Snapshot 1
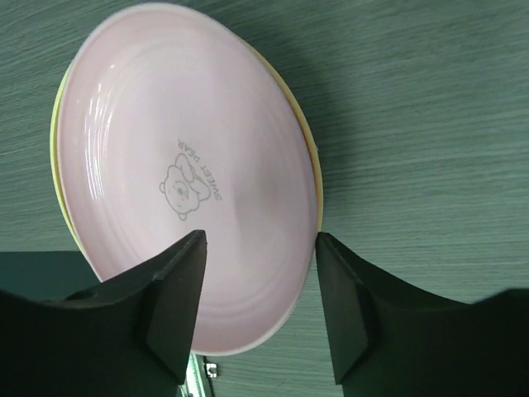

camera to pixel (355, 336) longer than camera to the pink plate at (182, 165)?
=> no
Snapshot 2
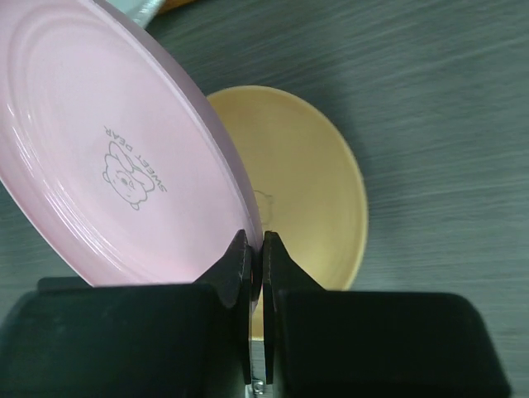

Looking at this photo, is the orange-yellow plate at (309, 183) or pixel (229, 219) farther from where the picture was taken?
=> the orange-yellow plate at (309, 183)
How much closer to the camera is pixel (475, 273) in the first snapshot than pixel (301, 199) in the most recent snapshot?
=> 2.7 in
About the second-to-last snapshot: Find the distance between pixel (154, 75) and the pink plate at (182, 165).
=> approximately 2.0 in
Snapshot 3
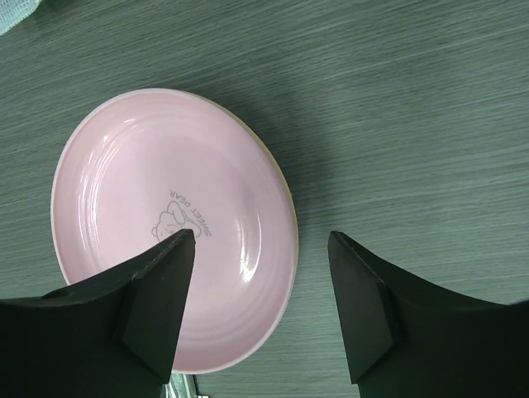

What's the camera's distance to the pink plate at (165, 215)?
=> approximately 9.7 in
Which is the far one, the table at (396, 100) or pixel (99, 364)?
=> the table at (396, 100)
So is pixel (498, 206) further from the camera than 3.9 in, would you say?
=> yes
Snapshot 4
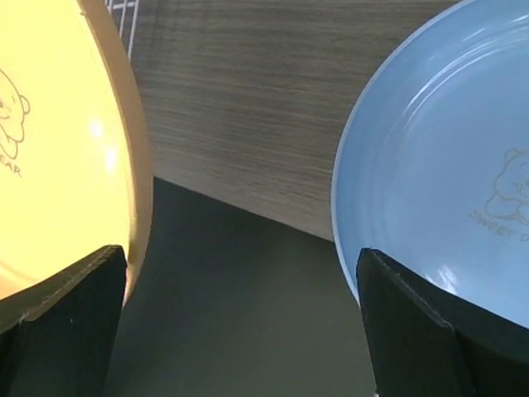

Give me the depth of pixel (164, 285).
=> approximately 16.4 in
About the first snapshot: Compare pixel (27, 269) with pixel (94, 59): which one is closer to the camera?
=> pixel (94, 59)
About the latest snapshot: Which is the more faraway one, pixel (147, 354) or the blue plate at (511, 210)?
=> pixel (147, 354)
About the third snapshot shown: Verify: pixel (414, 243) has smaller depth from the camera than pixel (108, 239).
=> yes
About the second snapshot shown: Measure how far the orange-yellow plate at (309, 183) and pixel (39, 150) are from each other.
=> approximately 7.4 in
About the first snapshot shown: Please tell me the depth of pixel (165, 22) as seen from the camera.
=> approximately 6.0 in
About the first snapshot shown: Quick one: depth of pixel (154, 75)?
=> approximately 7.0 in
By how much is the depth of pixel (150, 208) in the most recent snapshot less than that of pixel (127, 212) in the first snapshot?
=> 2.7 in
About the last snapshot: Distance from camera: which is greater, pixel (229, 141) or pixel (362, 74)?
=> pixel (229, 141)
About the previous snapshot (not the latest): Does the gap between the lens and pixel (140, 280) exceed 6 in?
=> no
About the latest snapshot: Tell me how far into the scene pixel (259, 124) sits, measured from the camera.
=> approximately 14.8 in
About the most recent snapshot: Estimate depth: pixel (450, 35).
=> approximately 10.0 in
